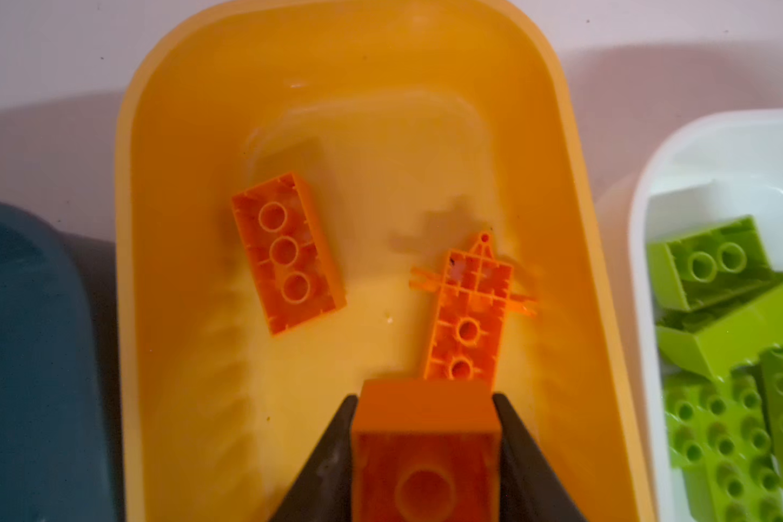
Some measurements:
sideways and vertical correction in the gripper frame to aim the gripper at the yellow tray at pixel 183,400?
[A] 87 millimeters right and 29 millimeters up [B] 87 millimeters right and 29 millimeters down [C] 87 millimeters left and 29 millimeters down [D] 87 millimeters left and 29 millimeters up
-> C
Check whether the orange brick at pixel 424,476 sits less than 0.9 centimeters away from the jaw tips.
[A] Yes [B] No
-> B
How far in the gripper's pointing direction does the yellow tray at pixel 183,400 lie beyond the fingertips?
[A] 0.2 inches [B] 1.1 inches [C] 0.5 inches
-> B
